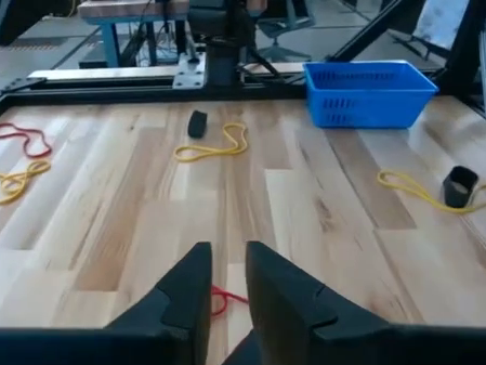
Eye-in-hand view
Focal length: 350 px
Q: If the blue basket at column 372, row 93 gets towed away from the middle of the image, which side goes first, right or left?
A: Right
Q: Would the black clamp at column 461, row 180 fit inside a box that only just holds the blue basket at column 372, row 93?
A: Yes
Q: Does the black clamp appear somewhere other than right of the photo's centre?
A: No
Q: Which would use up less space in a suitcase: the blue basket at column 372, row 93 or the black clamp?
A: The black clamp
